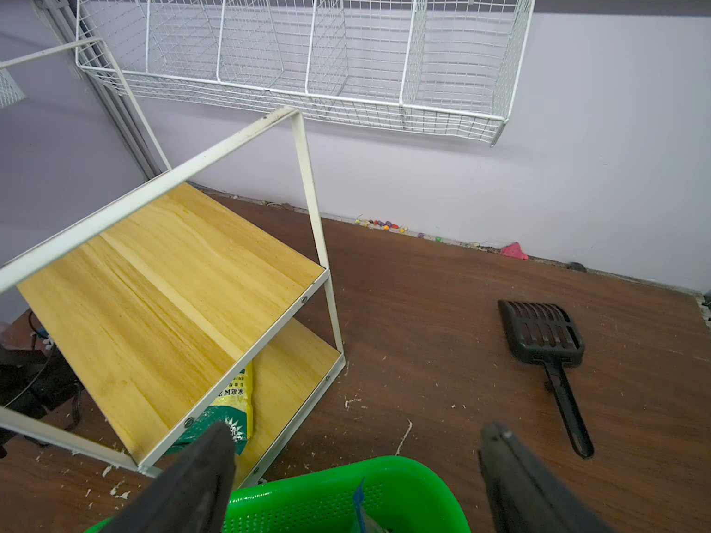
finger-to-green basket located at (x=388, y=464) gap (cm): 25
